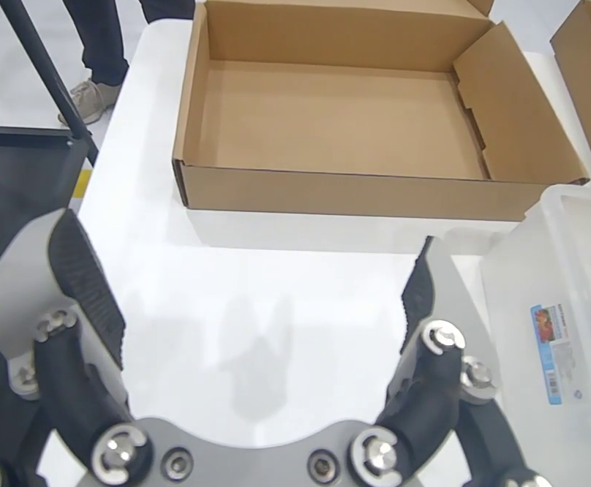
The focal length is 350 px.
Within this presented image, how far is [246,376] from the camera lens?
0.815 feet

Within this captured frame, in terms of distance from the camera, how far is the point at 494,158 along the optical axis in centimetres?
36.6

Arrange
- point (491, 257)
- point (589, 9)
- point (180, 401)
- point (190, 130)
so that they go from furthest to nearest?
point (589, 9)
point (491, 257)
point (190, 130)
point (180, 401)

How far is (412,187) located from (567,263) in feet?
0.34

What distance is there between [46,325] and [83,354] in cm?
1.2

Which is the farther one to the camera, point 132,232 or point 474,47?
point 474,47

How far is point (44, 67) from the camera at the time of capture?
381mm

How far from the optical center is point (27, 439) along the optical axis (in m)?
0.07

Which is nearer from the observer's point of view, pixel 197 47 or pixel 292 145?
pixel 197 47

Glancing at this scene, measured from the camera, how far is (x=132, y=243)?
0.887 feet

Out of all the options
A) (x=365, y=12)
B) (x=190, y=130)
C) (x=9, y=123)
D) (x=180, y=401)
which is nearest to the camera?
(x=180, y=401)

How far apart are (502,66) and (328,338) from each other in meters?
0.32

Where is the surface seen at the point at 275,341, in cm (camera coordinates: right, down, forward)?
(-1.5, 7.2, 26.2)

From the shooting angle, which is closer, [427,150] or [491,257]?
[491,257]

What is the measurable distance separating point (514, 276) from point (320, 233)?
0.465 ft

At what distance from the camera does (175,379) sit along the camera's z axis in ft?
0.78

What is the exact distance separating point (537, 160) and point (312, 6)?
0.25 meters

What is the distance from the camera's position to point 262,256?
0.942 feet

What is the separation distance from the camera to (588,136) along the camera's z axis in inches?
16.30

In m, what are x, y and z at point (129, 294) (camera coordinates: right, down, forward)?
(-0.127, 0.040, 0.254)

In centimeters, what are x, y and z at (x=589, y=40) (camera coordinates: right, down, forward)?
(34.6, -23.6, 42.6)

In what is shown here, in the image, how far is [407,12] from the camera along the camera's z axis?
1.188 feet
